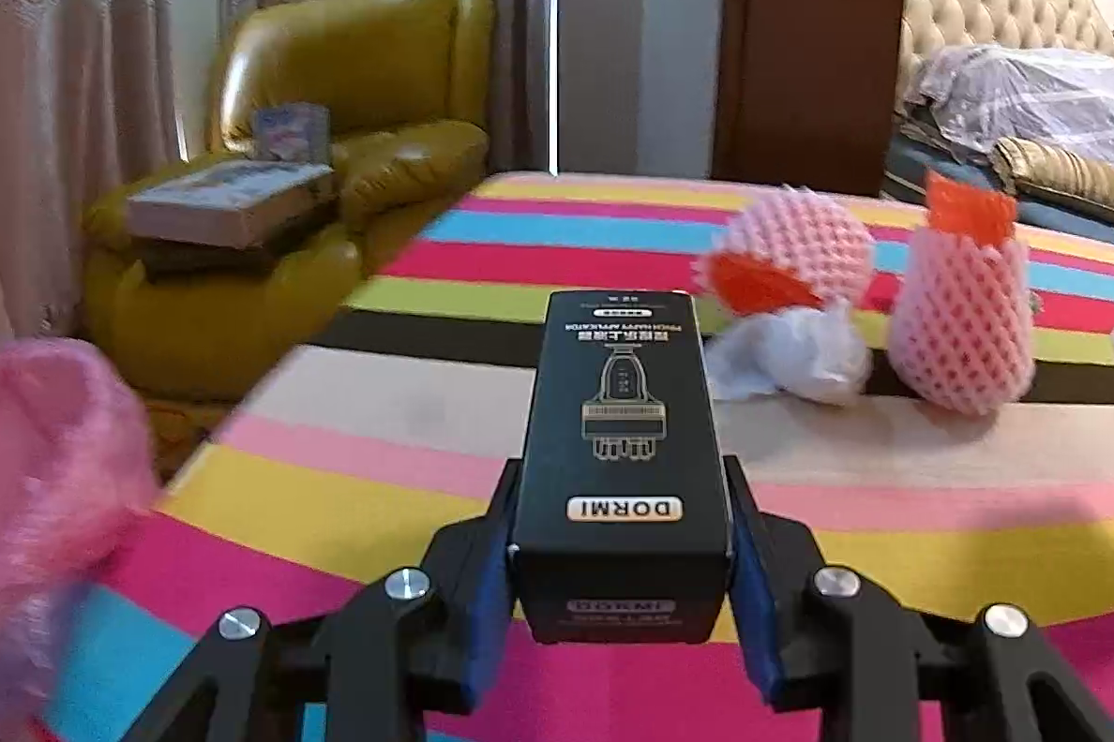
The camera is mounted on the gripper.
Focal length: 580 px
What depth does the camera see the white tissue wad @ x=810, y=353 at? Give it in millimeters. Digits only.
224
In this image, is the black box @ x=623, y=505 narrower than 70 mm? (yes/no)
Yes.
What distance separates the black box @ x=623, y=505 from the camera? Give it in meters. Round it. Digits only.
0.10
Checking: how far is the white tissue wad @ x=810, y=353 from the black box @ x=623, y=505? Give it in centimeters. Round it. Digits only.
15
